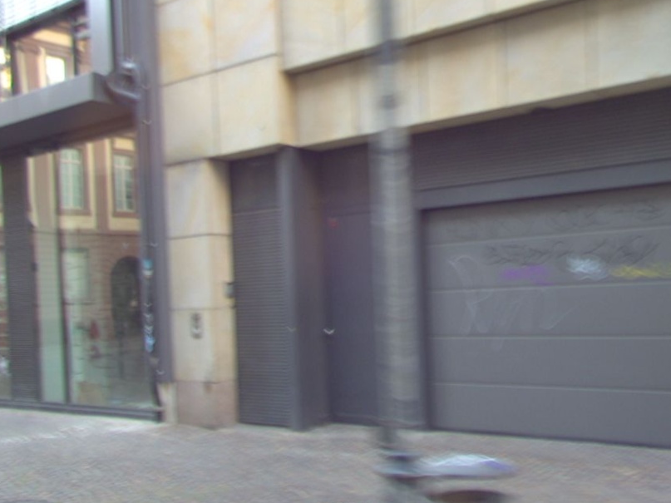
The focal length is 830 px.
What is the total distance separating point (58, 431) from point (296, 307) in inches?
143

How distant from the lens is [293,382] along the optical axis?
9116 millimetres

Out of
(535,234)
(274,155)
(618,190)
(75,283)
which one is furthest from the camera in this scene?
(75,283)

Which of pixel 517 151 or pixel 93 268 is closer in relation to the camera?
pixel 517 151

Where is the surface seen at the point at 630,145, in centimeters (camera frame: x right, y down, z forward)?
(258, -91, 716)

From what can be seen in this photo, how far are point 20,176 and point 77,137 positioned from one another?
4.68 feet

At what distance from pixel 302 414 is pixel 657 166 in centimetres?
453

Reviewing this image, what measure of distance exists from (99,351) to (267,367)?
380cm

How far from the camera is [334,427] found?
940 cm

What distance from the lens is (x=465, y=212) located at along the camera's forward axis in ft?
27.6

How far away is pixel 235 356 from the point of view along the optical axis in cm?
1000

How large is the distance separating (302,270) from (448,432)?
2.39 metres

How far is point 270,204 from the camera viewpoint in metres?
9.66

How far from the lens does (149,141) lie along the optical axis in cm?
1032

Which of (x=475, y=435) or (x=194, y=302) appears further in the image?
(x=194, y=302)

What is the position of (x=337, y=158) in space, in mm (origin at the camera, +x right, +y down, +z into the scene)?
(30, -1010, 9491)

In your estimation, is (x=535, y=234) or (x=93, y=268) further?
(x=93, y=268)

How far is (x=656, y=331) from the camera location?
7121mm

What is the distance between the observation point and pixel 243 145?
373 inches

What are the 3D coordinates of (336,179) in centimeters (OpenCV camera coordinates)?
(2, -77, 949)

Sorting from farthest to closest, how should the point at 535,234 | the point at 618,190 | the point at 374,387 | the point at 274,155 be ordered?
1. the point at 274,155
2. the point at 374,387
3. the point at 535,234
4. the point at 618,190

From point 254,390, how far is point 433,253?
277 centimetres

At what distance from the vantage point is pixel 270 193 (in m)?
9.71
